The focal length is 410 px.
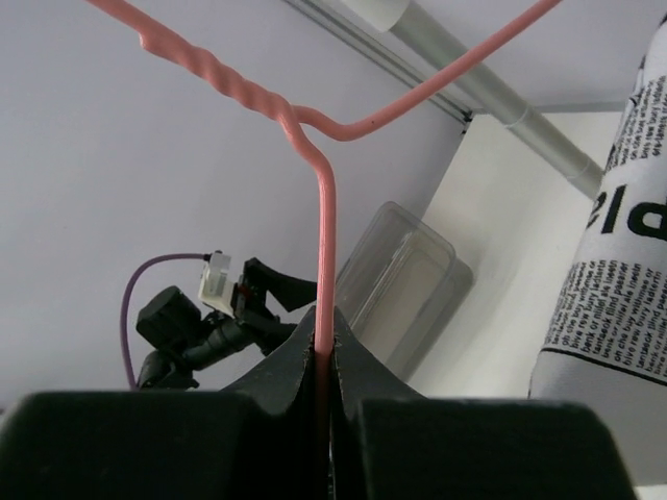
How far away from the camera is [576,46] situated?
532mm

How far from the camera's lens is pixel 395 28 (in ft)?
0.749

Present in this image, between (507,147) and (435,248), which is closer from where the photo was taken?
(507,147)

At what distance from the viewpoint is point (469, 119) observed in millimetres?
930

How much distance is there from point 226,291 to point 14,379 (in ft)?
2.038

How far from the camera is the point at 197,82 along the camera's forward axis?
2.463ft

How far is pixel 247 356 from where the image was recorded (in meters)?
0.946

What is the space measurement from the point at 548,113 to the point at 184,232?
2.346 ft

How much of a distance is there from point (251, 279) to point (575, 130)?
1.824 ft

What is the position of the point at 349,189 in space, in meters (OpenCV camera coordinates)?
(0.036, -0.143, 0.911)

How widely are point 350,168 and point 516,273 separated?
419 mm

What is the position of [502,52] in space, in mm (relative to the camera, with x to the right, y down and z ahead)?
(264, -312, 628)

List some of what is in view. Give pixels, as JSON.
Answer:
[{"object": "hanger", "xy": [325, 208]}]

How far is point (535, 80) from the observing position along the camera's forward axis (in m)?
0.660

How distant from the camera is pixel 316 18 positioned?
770mm

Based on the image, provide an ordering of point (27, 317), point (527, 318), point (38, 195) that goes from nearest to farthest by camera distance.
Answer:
point (527, 318), point (38, 195), point (27, 317)

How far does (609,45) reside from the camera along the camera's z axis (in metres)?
0.503

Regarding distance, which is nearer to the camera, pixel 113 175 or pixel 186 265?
pixel 113 175
